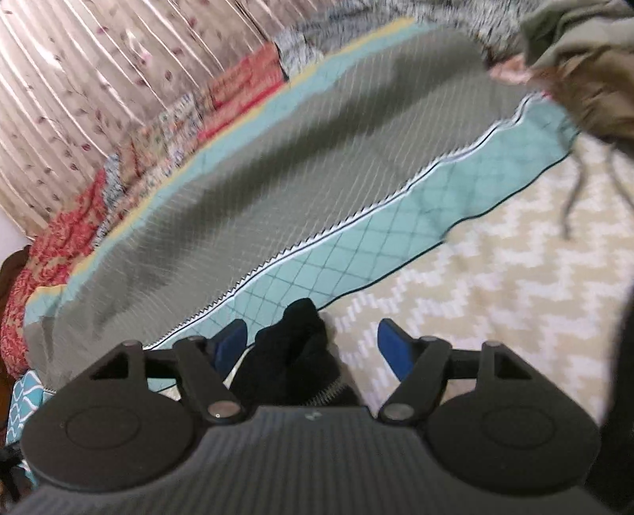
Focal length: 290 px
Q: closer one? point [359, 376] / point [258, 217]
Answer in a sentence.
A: It looks like point [359, 376] is nearer.
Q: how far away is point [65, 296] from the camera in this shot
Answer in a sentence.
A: The depth is 629mm.
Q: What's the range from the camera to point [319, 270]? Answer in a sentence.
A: That's 274mm.
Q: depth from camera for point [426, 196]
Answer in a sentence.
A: The depth is 248mm.
